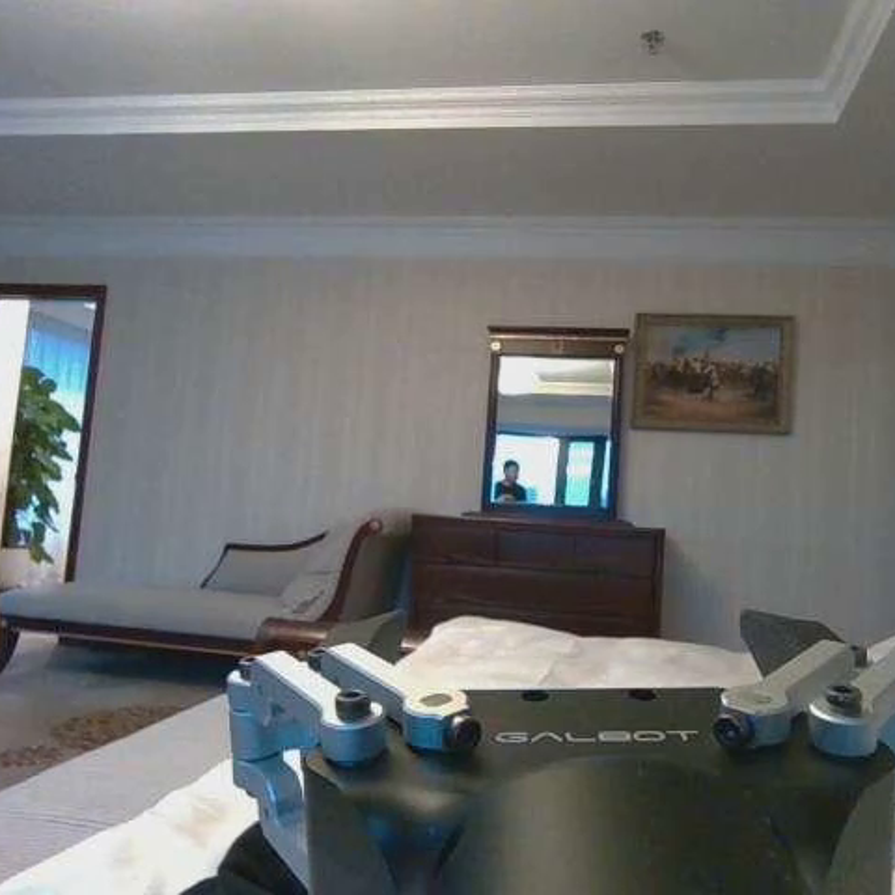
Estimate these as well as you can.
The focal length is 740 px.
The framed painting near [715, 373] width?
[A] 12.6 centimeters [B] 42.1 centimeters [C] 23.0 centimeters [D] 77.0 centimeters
D

